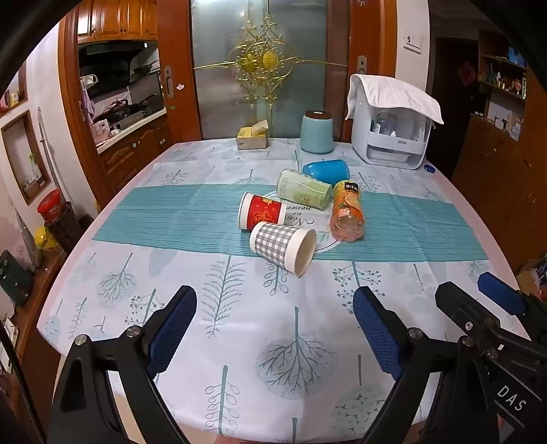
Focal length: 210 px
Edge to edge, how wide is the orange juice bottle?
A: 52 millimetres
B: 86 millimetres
A
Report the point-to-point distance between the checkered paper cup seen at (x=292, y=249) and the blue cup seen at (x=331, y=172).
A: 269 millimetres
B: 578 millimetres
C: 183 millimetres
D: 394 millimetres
A
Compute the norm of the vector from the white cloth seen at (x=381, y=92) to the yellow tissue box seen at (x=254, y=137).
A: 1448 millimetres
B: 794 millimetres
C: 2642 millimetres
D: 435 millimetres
D
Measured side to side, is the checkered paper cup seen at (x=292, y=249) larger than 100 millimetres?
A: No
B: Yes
A
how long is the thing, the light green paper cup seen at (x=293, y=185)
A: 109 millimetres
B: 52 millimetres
A
